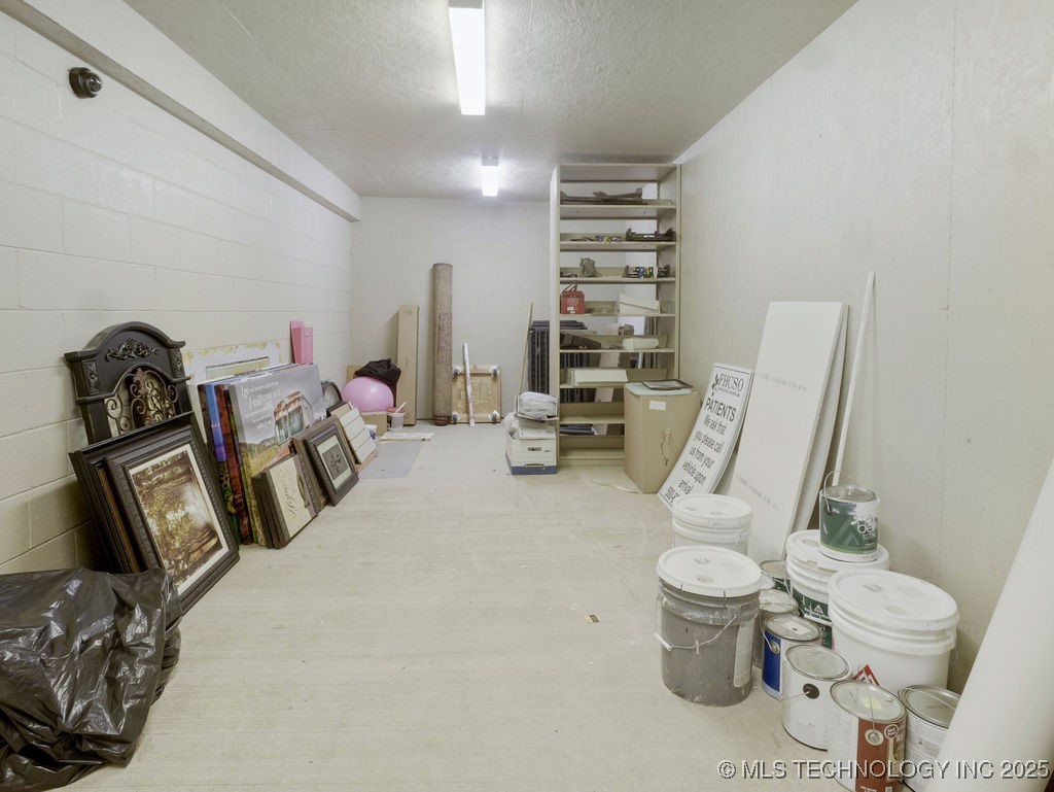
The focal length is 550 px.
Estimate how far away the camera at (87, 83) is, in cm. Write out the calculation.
Edges: (68, 81), (103, 81)
Actual span ≈ 13.0 cm
Span in pixels = 103 - 68 = 35 px
Depth = focal length × actual span / span in pixels = 550 × 13.0 / 35 = 204.3 cm
